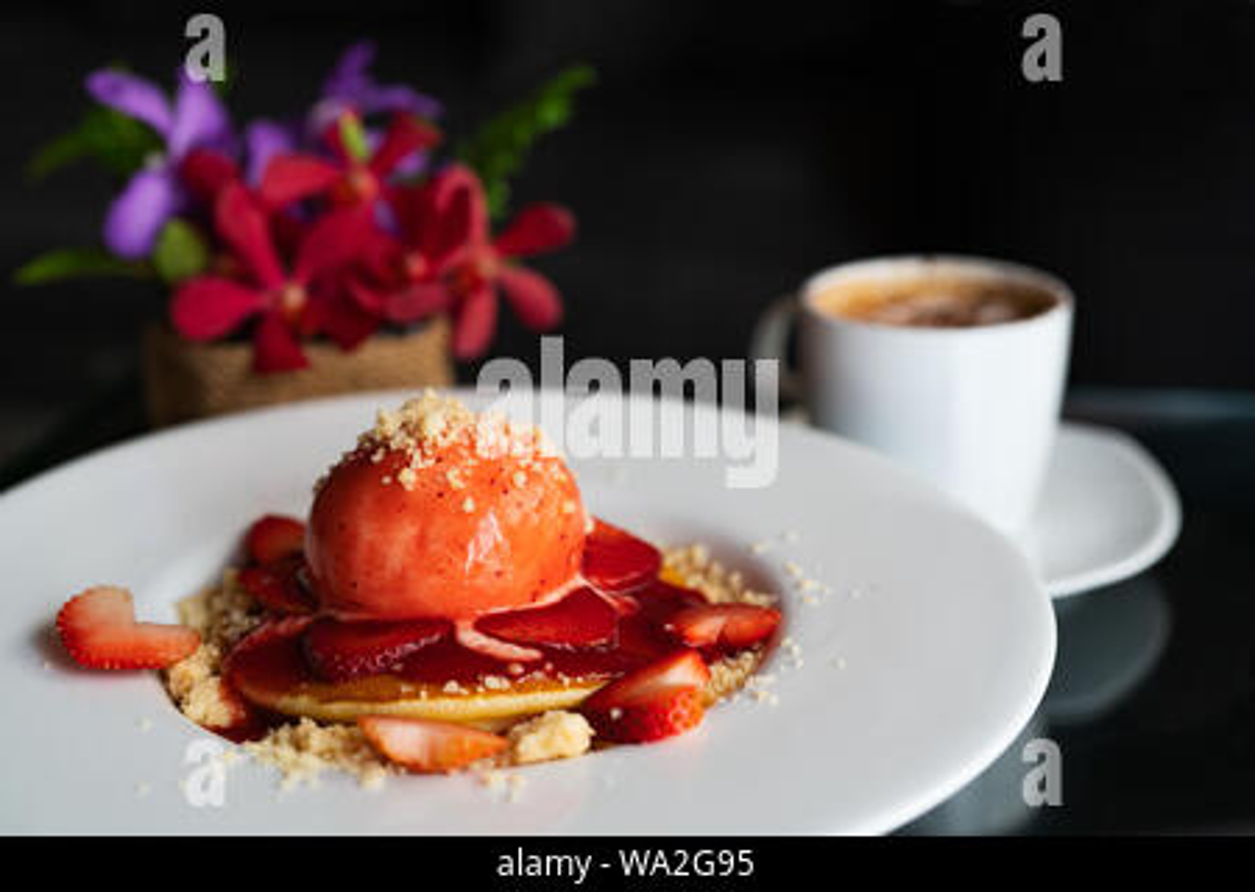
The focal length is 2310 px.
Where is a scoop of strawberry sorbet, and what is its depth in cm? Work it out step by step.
Pixel: (444, 517)
Endpoints: (308, 539), (578, 497)
Span in the image = sqrt((578 - 308)^2 + (539 - 497)^2) = 273 px
True span ≈ 6.5 cm
Depth = focal length * true span / span in the image = 2310 * 6.5 / 273 = 55.0 cm
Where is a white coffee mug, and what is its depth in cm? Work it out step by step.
Pixel: (935, 383)
Endpoints: (768, 313), (1055, 430)
Span in the image = sqrt((1055 - 768)^2 + (430 - 313)^2) = 310 px
True span ≈ 8.8 cm
Depth = focal length * true span / span in the image = 2310 * 8.8 / 310 = 65.6 cm
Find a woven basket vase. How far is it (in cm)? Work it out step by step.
Pixel: (246, 388)
Endpoints: (146, 383), (450, 358)
Span in the image = sqrt((450 - 146)^2 + (383 - 358)^2) = 305 px
True span ≈ 9.1 cm
Depth = focal length * true span / span in the image = 2310 * 9.1 / 305 = 68.9 cm
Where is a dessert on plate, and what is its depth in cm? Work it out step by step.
Pixel: (444, 611)
Endpoints: (59, 623), (768, 606)
Span in the image = sqrt((768 - 59)^2 + (623 - 606)^2) = 709 px
True span ≈ 16.6 cm
Depth = focal length * true span / span in the image = 2310 * 16.6 / 709 = 54.1 cm
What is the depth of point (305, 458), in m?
0.628
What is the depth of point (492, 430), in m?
0.556
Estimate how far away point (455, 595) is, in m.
0.542
